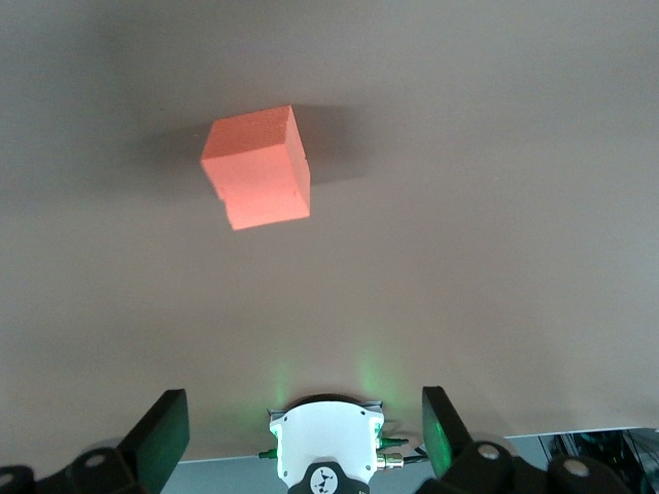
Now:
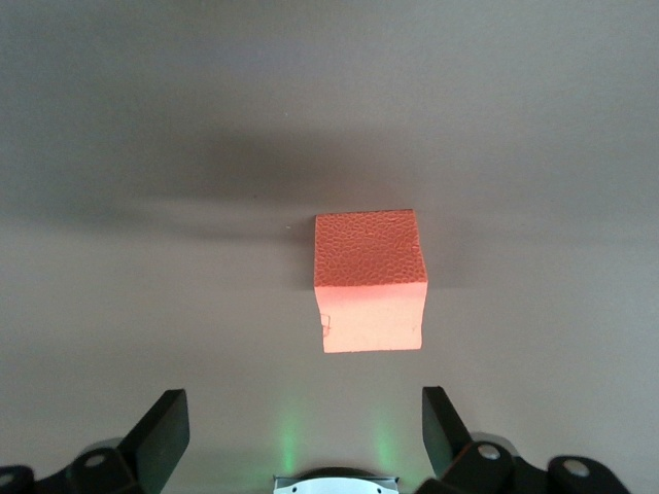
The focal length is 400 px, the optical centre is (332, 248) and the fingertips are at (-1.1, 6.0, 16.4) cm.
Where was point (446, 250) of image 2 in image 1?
[328, 139]
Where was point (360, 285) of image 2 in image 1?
[236, 153]
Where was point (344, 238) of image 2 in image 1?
[231, 129]
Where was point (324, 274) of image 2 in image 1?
[210, 152]
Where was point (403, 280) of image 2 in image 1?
[268, 145]
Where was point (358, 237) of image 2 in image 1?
[242, 127]
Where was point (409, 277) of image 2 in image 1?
[273, 142]
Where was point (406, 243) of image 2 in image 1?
[277, 124]
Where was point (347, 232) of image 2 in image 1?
[235, 125]
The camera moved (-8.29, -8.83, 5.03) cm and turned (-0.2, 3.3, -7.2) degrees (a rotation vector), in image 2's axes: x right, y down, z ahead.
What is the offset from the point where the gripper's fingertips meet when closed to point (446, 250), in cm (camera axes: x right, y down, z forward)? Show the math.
Match in image 1: (328, 139)
Lens distortion: small
Corrected for the turn = (328, 139) rotated by (0.2, -3.3, 7.2) degrees = (319, 136)
Parallax in x = 319 - 446 = -127 px
Pixels from centre = 319 - 332 = -13 px
Depth = (focal length * move right - pixels from centre * move ahead) / parallax = (400 * (-8.29) - (-13) * 5.03) / (-127) = (-3316 - (-65.39)) / (-127) = -3250.61 / (-127) = 25.6 cm
Right of the camera = (x - centre x) * depth / focal length = (446 - 332) * 25.6 / 400 = 7.3 cm
Down from the camera = (y - centre y) * depth / focal length = (250 - 248) * 25.6 / 400 = 0.1 cm
Offset = (right, down, depth) - fingertips = (7.3, 0.1, 25.6) - (-1.1, 6.0, 16.4) = (8.4, -5.9, 9.2) cm
Would closing now pinch that exact spot? no
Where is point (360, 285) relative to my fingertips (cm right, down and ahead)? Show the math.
Match in image 1: (236, 153)
Lens distortion: small
Corrected for the turn = (236, 153) rotated by (0.2, -3.3, 7.2) degrees = (224, 137)
Parallax in y = 137 - 285 = -148 px
Pixels from centre = 137 - 248 = -111 px
Depth = (focal length * move down - pixels from centre * move ahead) / parallax = (400 * (-8.83) - (-111) * 5.03) / (-148) = (-3532 - (-558.33)) / (-148) = -2973.67 / (-148) = 20.1 cm
Right of the camera = (x - centre x) * depth / focal length = (360 - 332) * 20.1 / 400 = 1.4 cm
Down from the camera = (y - centre y) * depth / focal length = (285 - 248) * 20.1 / 400 = 1.9 cm
Offset = (right, down, depth) - fingertips = (1.4, 1.9, 20.1) - (-1.1, 6.0, 16.4) = (2.5, -4.1, 3.7) cm
Would closing now pinch that exact spot? no
